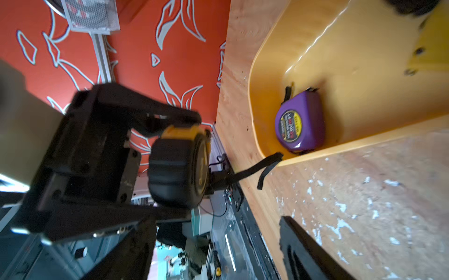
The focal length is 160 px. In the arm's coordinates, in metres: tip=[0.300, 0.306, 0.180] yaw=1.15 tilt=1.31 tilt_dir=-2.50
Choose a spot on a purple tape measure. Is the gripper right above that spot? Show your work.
Purple tape measure: pixel (300, 120)
Where the gripper would land: (395, 198)
Error right in the picture ~ -0.072 m
Error up in the picture ~ 0.073 m
Picture right, in the arm's axes = (cos(yaw), sin(yaw)) = (cos(1.15), sin(1.15)) = (0.408, 0.913)
Picture up, in the arm's axes = (-sin(yaw), cos(yaw)) = (-0.913, 0.408)
Move = error right * picture right + error up * picture up = -0.072 * (0.408, 0.913) + 0.073 * (-0.913, 0.408) = (-0.096, -0.036) m
New position = tip + move = (0.300, 0.306) + (-0.096, -0.036) = (0.204, 0.270) m
Distance to move = sqrt((-0.096)**2 + (-0.036)**2) = 0.103 m
Lined up (within 0.02 m)? 0.103 >= 0.02, so no
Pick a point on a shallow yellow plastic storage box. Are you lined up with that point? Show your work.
Shallow yellow plastic storage box: pixel (340, 47)
Where the gripper would land: (395, 198)
Error right in the picture ~ -0.042 m
Error up in the picture ~ 0.152 m
Picture right, in the arm's axes = (cos(yaw), sin(yaw)) = (cos(1.15), sin(1.15)) = (0.408, 0.913)
Picture up, in the arm's axes = (-sin(yaw), cos(yaw)) = (-0.913, 0.408)
Move = error right * picture right + error up * picture up = -0.042 * (0.408, 0.913) + 0.152 * (-0.913, 0.408) = (-0.156, 0.024) m
New position = tip + move = (0.300, 0.306) + (-0.156, 0.024) = (0.144, 0.330) m
Distance to move = sqrt((-0.156)**2 + 0.024**2) = 0.158 m
Lined up (within 0.02 m)? 0.158 >= 0.02, so no
